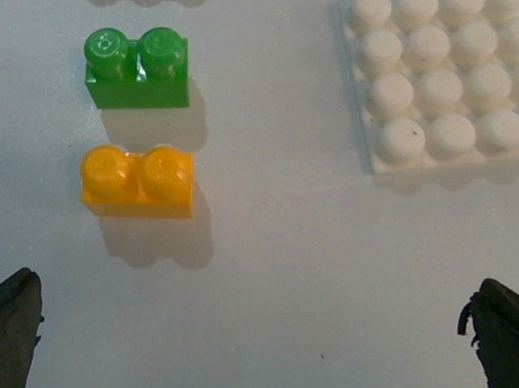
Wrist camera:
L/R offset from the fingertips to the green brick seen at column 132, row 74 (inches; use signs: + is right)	-2
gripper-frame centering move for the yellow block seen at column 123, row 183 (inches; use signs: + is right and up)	-2, -3
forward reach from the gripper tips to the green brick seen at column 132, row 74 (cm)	23
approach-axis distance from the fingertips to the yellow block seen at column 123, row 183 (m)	0.17
